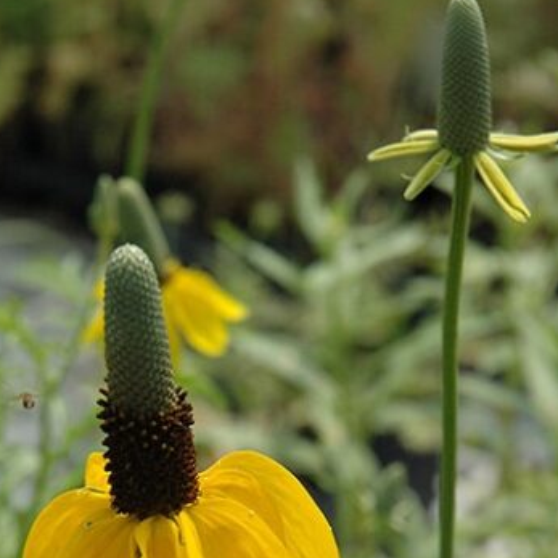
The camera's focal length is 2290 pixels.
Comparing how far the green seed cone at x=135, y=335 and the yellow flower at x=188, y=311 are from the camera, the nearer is the green seed cone.
